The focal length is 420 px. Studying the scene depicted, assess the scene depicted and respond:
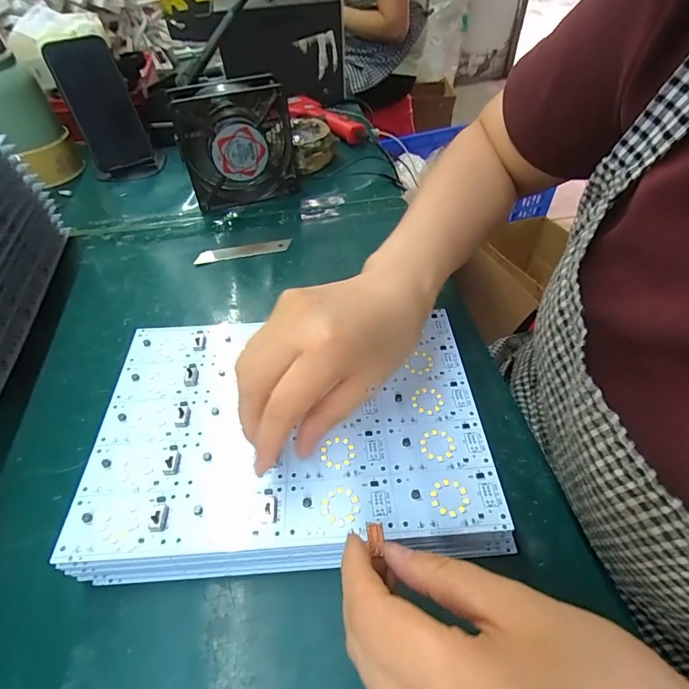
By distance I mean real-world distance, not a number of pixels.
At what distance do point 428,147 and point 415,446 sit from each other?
56.26 inches

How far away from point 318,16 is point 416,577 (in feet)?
2.328

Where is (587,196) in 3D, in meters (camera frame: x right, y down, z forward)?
(0.137, -0.084, 0.235)

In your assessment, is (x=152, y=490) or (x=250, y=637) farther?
(x=152, y=490)

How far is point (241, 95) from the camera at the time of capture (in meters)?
0.422

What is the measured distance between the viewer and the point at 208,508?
9.09 inches

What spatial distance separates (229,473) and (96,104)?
1.797 feet

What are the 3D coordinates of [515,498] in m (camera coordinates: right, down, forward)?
(0.108, 0.096, 0.261)

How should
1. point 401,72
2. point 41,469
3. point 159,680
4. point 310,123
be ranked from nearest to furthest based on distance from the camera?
point 159,680, point 41,469, point 310,123, point 401,72

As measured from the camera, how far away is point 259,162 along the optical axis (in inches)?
18.53

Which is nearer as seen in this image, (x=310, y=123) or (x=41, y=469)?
(x=41, y=469)

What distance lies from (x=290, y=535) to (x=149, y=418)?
0.405 ft

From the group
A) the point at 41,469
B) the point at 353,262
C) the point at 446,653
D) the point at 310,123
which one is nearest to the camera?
the point at 446,653

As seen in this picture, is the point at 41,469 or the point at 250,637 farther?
the point at 41,469

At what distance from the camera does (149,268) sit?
0.426 meters

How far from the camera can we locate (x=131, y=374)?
0.966ft

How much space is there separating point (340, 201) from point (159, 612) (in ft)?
1.412

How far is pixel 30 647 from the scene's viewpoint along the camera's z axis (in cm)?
21.5

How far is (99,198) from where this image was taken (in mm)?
519

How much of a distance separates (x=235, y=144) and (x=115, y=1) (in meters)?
0.504

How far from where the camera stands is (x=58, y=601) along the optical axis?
0.229 metres

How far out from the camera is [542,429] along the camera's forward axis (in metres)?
0.304

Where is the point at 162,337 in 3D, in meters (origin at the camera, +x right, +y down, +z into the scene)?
(-0.138, -0.005, 0.316)
